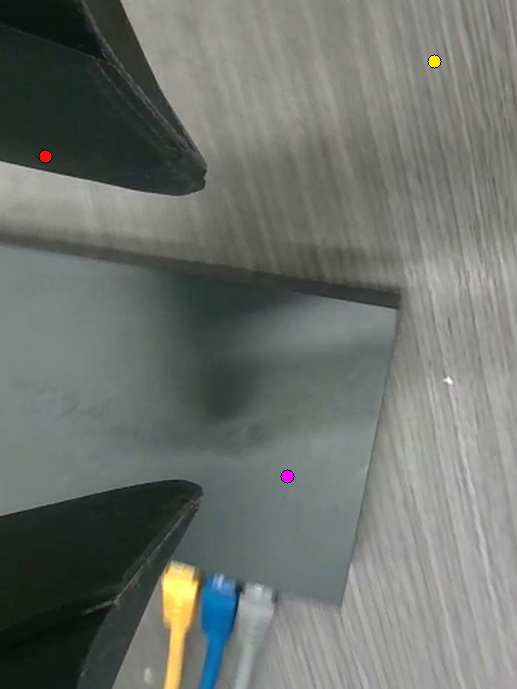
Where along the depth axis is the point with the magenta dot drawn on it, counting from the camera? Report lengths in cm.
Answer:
17.0 centimetres.
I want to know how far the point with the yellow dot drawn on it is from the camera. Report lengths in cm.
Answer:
15.7 centimetres.
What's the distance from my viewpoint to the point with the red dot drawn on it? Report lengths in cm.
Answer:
12.0 centimetres.
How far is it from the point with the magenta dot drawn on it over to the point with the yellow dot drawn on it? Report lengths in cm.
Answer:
12.6 centimetres.
